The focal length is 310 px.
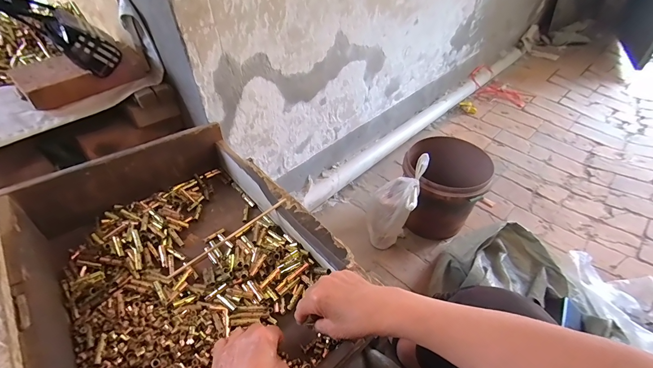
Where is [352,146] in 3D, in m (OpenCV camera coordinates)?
(0.101, -0.145, 1.208)

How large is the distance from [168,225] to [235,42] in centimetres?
40.4

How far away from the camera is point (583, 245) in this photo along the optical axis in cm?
101.2

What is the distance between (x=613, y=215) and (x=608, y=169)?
322 mm

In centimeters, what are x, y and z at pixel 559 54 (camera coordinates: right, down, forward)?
(143.3, -79.7, 188.6)

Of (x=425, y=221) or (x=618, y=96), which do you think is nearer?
(x=425, y=221)

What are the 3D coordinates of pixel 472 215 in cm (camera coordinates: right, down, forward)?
(53.0, 11.4, 112.0)

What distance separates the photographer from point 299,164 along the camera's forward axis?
104.3cm

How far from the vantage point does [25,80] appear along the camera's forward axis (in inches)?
24.27

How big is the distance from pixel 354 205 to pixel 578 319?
27.09 inches

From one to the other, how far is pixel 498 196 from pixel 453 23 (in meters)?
0.727

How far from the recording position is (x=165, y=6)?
555 mm

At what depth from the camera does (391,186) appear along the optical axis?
0.887 m

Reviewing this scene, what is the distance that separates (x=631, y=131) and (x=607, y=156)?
36.8cm

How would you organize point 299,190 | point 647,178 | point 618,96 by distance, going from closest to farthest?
point 299,190
point 647,178
point 618,96

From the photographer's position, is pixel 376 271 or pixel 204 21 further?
pixel 376 271

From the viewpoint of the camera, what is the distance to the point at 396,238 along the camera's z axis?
1040 mm

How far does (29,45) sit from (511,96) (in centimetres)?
196.5

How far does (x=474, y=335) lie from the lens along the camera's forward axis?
31.5 centimetres

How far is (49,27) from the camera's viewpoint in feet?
1.952

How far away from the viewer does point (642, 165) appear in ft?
4.335

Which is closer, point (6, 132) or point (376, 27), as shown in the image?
point (6, 132)

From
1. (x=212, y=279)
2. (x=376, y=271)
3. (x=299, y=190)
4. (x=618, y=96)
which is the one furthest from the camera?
(x=618, y=96)
